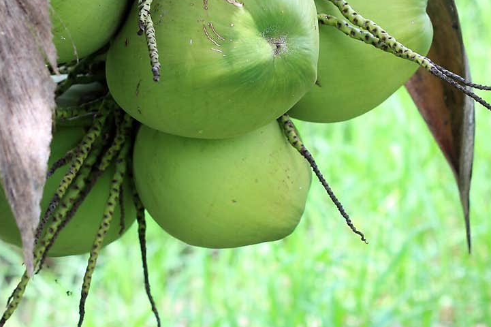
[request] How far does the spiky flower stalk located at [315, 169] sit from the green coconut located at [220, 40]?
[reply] 180 millimeters
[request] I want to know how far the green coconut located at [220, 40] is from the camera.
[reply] 1124 millimeters
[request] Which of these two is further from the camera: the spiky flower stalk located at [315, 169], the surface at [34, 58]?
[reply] the spiky flower stalk located at [315, 169]
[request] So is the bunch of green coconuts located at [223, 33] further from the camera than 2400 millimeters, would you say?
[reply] no
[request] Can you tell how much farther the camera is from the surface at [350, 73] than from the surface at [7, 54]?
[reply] 219 millimeters
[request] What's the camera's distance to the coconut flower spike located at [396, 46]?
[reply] 1197 millimeters
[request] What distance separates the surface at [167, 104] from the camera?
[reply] 1135 millimeters
